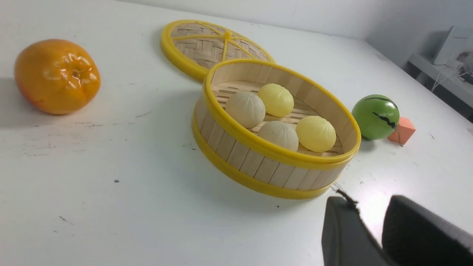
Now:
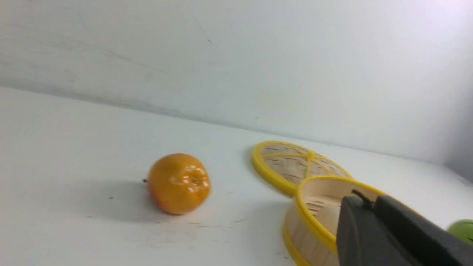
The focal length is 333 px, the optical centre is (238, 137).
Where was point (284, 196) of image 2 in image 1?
[197, 83]
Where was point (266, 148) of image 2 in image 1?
[178, 29]
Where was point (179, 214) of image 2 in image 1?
[63, 114]
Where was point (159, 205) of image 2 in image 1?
[35, 105]
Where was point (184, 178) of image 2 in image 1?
[62, 71]
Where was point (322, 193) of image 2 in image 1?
[237, 78]
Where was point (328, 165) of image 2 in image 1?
[247, 46]
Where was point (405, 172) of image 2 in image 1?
[326, 50]
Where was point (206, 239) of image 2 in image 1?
[101, 139]
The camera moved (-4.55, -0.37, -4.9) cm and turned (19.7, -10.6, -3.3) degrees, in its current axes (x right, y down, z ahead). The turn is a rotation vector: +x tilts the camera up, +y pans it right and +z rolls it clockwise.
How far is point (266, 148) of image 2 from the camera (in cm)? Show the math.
Same point in image 1: (178, 29)
Lens distortion: small
Corrected for the turn = (178, 29) rotated by (-19.7, 10.6, 3.3) degrees = (245, 147)
Shift in x = 245 - 266 = -21 px
Pixels from centre = 245 - 238 = 7 px
Depth = (focal length * move right - pixels from centre * move ahead) / shift = (333 * (-4.55) - 7 * (-4.9)) / (-21) = (-1515.15 - (-34.3)) / (-21) = -1480.85 / (-21) = 70.5 cm
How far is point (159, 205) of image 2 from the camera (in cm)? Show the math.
Same point in image 1: (35, 105)
Lens distortion: small
Corrected for the turn = (35, 105) rotated by (-19.7, 10.6, 3.3) degrees = (108, 210)
Shift in x = 108 - 159 = -51 px
Pixels from centre = 108 - 238 = -130 px
Depth = (focal length * move right - pixels from centre * move ahead) / shift = (333 * (-4.55) - (-130) * (-4.9)) / (-51) = (-1515.15 - 637) / (-51) = -2152.15 / (-51) = 42.2 cm
